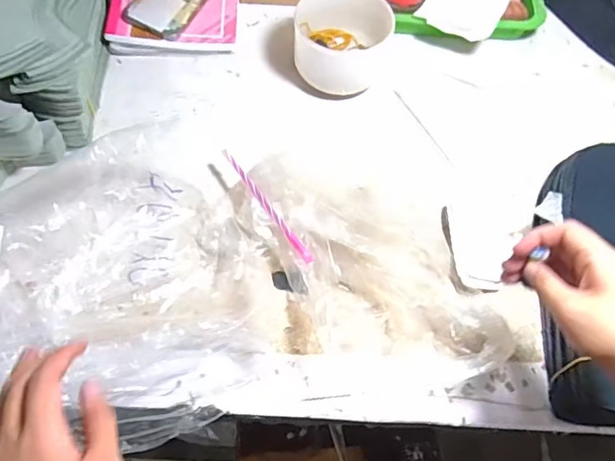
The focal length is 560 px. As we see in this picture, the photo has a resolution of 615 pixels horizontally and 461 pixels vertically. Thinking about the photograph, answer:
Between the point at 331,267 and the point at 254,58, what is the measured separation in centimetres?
34.9

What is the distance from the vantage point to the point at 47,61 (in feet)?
1.926

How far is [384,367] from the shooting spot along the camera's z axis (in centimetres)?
57.6

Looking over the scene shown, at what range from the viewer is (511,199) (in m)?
0.710

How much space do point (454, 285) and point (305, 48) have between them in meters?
0.343

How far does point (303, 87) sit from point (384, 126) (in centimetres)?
12.5

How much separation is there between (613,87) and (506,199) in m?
0.248

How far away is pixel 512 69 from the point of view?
821mm

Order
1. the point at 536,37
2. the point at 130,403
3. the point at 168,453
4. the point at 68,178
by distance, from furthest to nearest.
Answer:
the point at 168,453, the point at 536,37, the point at 68,178, the point at 130,403

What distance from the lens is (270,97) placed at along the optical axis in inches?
29.96

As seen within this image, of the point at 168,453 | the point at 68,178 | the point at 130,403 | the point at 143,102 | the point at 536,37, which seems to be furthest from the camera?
the point at 168,453

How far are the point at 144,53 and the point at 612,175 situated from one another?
2.002 ft

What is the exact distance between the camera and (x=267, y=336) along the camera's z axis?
23.08 inches

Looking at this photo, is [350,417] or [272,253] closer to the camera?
[350,417]

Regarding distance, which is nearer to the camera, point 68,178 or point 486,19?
point 68,178

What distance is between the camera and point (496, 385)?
0.574m

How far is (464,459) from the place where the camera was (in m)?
1.336

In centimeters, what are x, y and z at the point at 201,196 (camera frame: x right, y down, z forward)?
(-12.5, -4.0, 65.9)

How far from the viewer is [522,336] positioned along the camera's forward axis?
603 mm

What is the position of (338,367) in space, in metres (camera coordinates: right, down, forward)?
(0.031, 0.138, 0.566)

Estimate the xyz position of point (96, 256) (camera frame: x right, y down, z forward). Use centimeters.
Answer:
(-23.1, 2.9, 61.0)

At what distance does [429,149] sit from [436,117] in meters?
0.062

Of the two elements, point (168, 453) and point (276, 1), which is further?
point (168, 453)
